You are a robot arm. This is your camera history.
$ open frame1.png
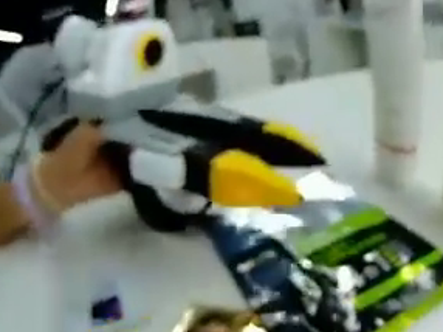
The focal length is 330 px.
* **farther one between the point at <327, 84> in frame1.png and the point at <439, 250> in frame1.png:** point at <327, 84> in frame1.png
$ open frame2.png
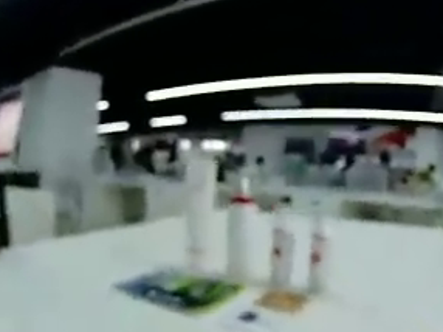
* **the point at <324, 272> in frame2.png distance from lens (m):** 0.430
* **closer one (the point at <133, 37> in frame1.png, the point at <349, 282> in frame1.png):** point at <349, 282> in frame1.png
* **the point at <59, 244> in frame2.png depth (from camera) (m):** 0.691
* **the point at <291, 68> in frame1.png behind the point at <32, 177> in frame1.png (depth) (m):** 3.110
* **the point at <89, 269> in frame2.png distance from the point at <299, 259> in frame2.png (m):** 0.392
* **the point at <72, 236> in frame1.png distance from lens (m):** 0.287
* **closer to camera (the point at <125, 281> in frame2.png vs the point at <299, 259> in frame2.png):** point at <125, 281> in frame2.png
